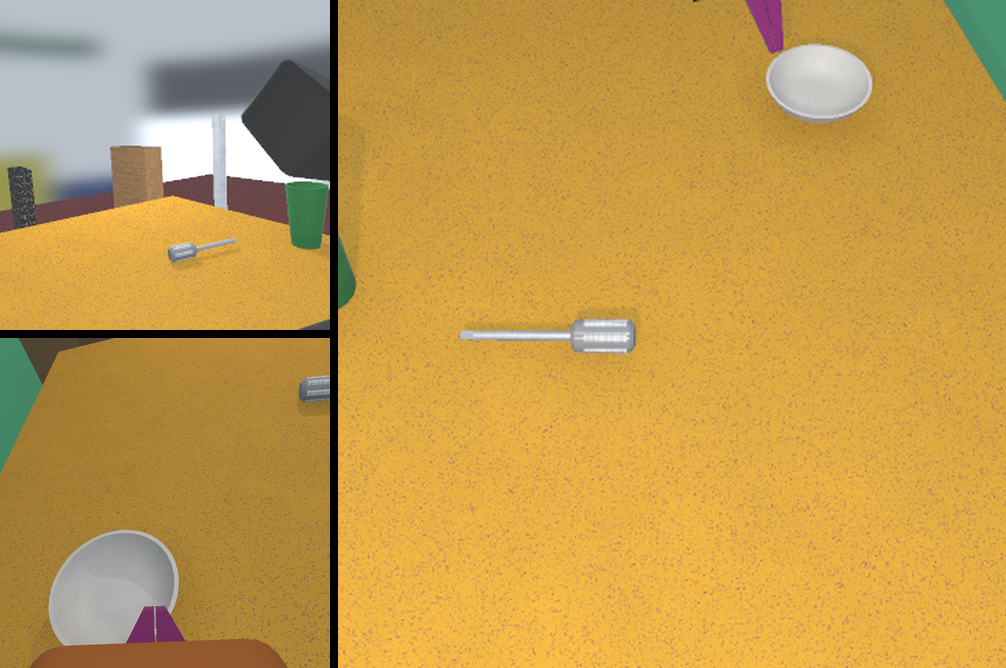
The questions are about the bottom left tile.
Operator: up or down in the cam view to aim at the screwdriver at column 329, row 387
Robot: Up
Operator: The screwdriver at column 329, row 387 left of the gripper? Yes or no?
Robot: No
Operator: Distance from the end of the fingers to the bowl at column 111, row 587, please. [cm] A rough figure will do. Write numbers in words.
Robot: Six centimetres
Operator: What's the z-distance of the screwdriver at column 329, row 387 from the camera? [cm] A rough figure will do. Write numbers in words.
Robot: Thirty centimetres
